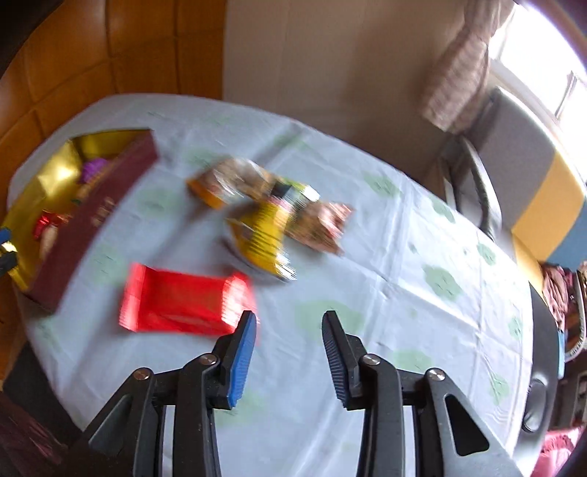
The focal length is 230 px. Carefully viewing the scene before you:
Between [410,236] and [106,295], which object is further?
[410,236]

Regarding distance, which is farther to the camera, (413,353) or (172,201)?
(172,201)

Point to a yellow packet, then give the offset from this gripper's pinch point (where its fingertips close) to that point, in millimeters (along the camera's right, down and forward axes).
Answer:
(264,235), offset (-21, -54, 63)

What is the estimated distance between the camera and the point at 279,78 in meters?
1.01

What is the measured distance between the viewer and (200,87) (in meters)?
1.01

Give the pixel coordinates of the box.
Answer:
[92, 220]

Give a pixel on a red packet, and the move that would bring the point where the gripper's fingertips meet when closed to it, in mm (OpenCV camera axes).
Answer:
(183, 305), offset (-85, 3, 36)

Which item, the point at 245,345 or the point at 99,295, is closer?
the point at 245,345

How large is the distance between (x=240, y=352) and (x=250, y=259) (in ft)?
0.38

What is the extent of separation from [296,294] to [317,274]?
1.19 inches

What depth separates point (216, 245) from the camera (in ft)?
0.71

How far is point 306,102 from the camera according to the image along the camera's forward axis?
1.08 meters

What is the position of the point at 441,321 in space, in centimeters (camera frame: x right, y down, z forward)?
(17.8, 7.6, 21.0)

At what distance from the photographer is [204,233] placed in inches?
8.71

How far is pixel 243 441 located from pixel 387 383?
0.464 ft

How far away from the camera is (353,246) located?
0.24 m

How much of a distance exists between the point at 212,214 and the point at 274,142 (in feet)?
0.56

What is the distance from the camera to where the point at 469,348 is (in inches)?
7.68

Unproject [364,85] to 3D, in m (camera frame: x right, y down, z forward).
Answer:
(0.383, -0.862, 0.851)

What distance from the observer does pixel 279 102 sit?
1147 mm
